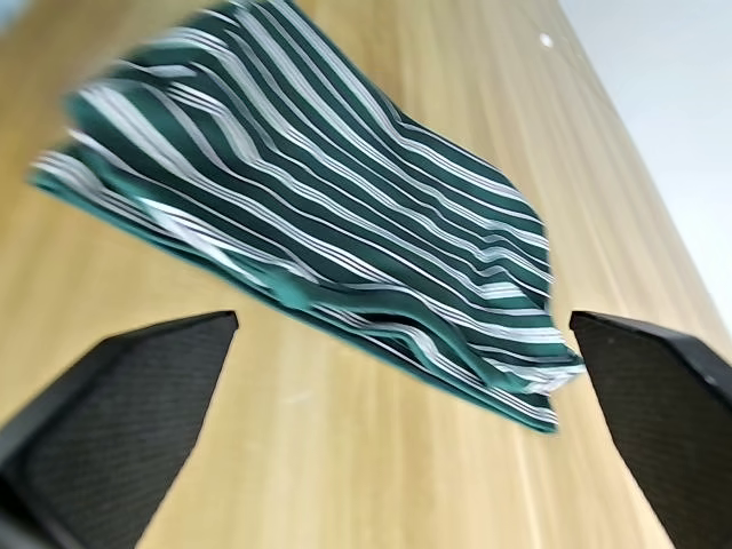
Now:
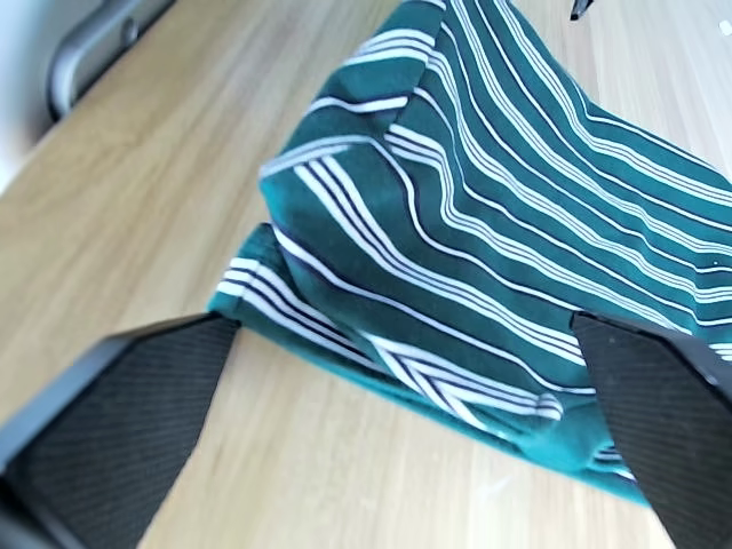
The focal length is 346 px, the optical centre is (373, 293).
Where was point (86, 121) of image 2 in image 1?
out of view
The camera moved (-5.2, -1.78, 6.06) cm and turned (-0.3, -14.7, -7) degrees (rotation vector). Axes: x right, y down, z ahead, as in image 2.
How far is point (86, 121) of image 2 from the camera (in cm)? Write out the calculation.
In image 1: out of view, so can't triangulate
Depth ≈ 10.0 cm
